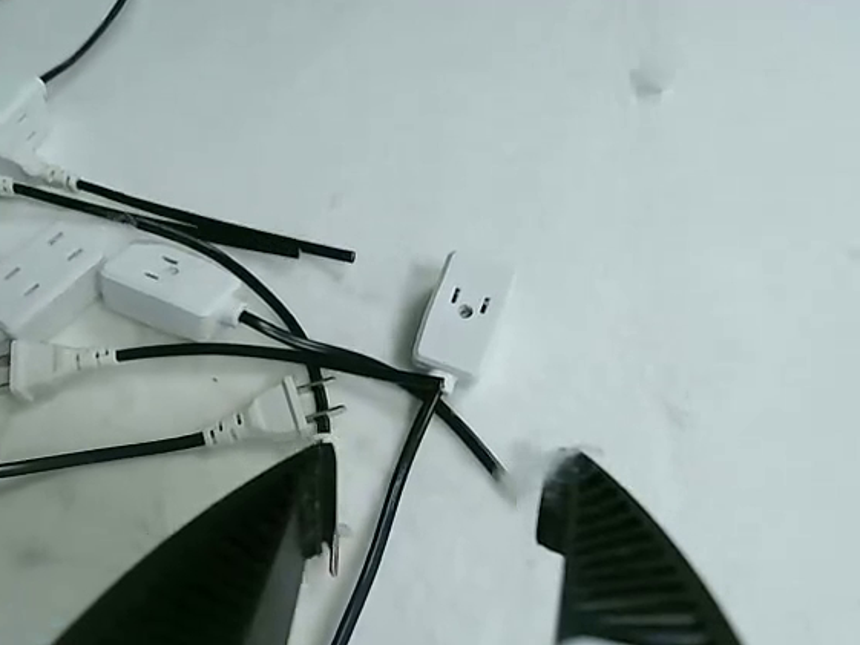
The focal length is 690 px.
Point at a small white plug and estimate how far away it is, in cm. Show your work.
Position in the image: (40, 366)
Edges: (45, 396), (49, 344)
Apparent size = √((49 − 45)² + (396 − 344)²) = 52 px
Real size ≈ 2.0 cm
Distance from the camera = focal length × real size ÷ apparent size = 690 × 2.0 ÷ 52 = 26.5 cm
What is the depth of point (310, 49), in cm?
35.6
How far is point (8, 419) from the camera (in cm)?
26.4
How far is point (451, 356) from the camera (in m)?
0.26
